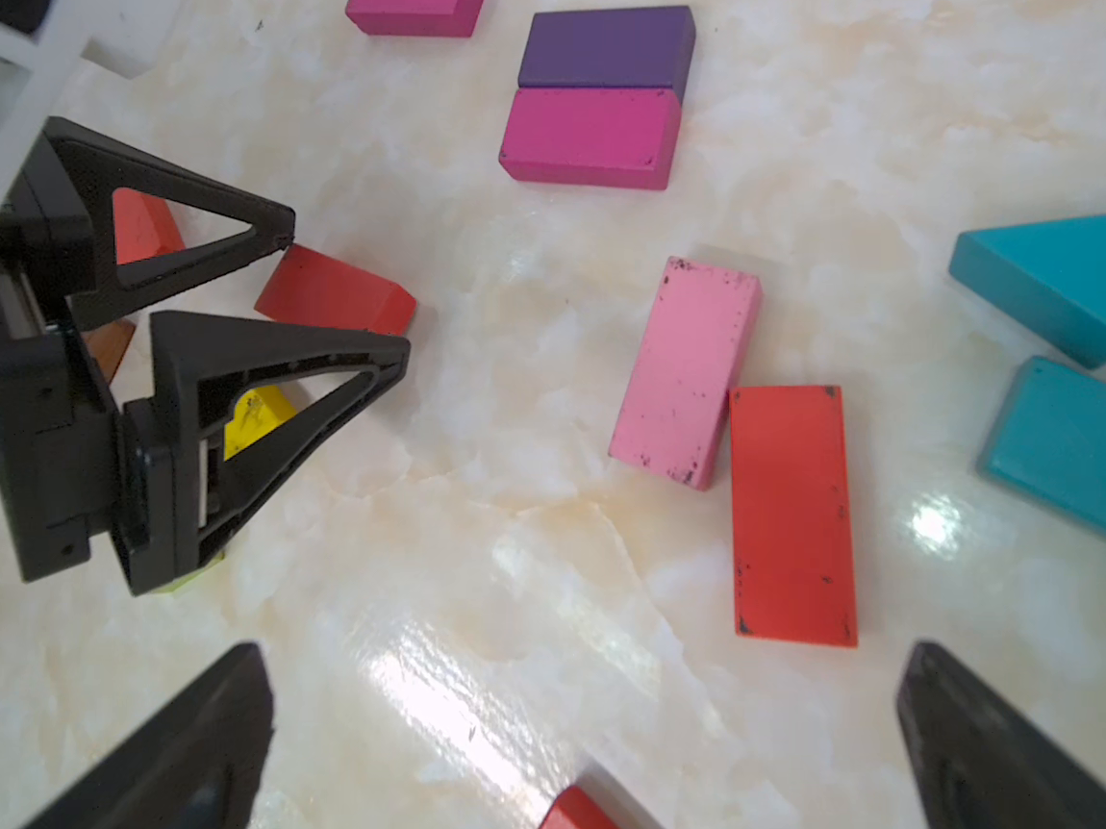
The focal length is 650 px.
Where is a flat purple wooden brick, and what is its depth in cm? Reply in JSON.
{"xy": [607, 49], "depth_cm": 22.7}
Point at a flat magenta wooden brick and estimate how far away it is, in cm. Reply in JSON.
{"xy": [590, 135], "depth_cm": 22.1}
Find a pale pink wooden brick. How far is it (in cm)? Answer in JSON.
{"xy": [686, 370], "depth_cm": 18.9}
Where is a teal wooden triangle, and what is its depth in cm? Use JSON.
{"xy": [1098, 278], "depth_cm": 14.4}
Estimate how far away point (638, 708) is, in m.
0.184
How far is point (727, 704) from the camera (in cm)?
17.6
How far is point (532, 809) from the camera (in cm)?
18.7
